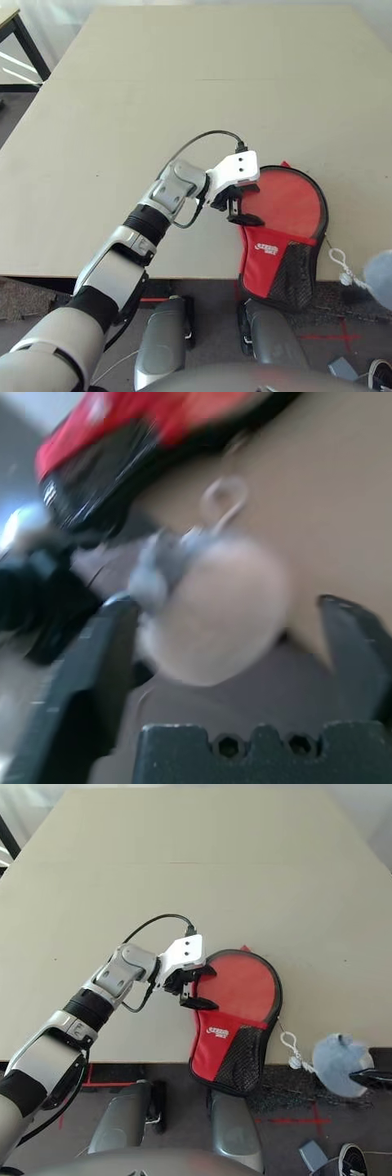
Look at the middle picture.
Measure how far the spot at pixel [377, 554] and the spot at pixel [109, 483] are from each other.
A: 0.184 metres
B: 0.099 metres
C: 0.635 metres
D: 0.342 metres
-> A
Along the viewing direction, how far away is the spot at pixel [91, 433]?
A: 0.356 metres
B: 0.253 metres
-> B
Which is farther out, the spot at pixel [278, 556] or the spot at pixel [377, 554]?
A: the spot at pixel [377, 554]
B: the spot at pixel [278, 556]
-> B
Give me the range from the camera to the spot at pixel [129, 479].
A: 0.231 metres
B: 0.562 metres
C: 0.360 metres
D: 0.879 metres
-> A
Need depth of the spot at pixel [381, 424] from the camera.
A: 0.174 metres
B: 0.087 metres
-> A
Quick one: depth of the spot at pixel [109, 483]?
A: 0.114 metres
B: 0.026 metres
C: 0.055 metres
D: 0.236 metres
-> D
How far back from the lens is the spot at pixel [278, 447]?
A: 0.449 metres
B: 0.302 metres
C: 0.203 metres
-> C
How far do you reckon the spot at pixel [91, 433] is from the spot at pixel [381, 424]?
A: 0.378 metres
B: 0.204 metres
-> B
